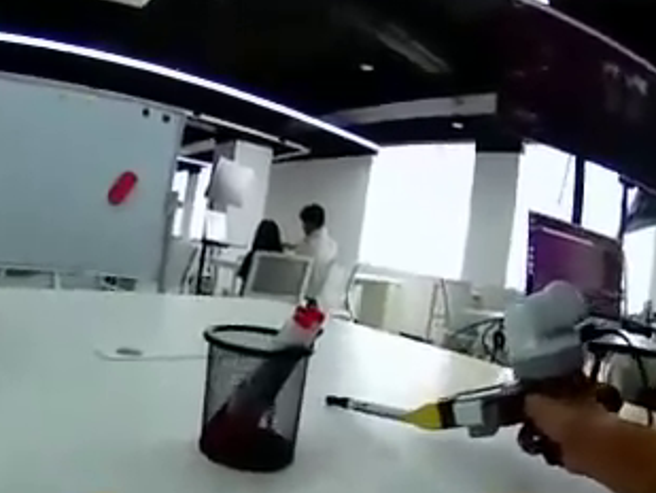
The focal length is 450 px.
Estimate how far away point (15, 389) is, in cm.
40.4
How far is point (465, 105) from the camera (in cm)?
409.1
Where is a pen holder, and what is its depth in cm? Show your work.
Pixel: (255, 377)
Edge pixels: (204, 396), (301, 400)
Size in pixels = sqrt((301 - 204)**2 + (400 - 396)**2) = 97 px
Real size ~ 7.5 cm
Depth = focal length * real size / size in pixels = 450 * 7.5 / 97 = 34.8 cm
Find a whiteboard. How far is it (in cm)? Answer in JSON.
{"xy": [47, 147], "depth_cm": 118.9}
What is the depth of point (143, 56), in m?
3.68
